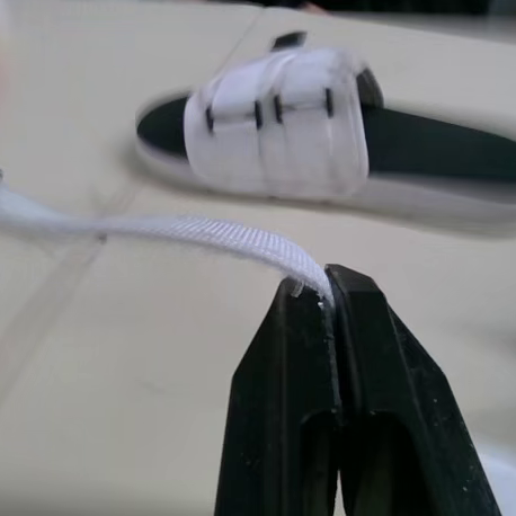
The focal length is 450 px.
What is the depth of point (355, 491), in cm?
6.4
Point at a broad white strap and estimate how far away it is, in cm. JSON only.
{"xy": [275, 127], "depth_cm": 25.0}
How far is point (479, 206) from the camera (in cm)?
25.6
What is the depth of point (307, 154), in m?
0.254
